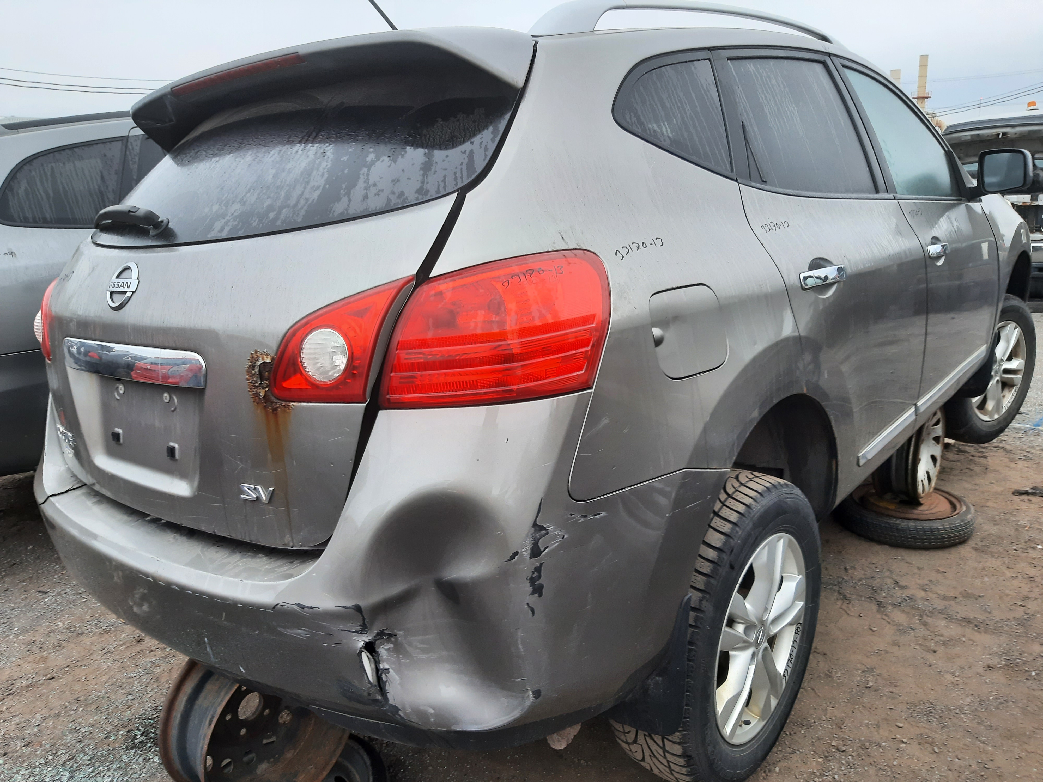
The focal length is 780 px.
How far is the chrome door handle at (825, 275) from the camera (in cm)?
169.6
